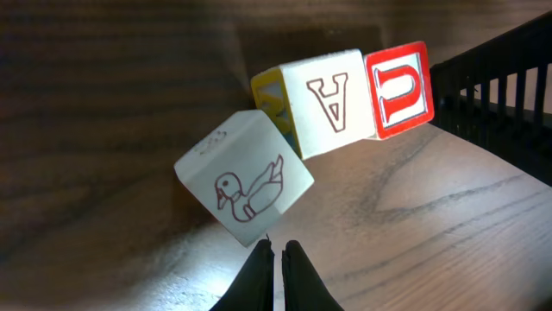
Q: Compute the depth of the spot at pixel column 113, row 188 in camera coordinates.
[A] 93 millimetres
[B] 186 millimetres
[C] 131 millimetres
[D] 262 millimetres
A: [A]
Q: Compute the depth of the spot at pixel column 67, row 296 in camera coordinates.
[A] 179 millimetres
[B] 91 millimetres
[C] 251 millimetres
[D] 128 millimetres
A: [B]
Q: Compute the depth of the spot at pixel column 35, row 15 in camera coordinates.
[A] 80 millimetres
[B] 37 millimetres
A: [A]
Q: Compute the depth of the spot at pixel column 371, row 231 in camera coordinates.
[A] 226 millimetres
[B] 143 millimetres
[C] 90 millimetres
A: [B]
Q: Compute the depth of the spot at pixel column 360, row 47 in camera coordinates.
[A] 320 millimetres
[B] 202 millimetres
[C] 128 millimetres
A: [C]
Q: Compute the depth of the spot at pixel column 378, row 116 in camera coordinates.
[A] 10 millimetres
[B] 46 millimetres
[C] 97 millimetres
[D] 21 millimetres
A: [C]
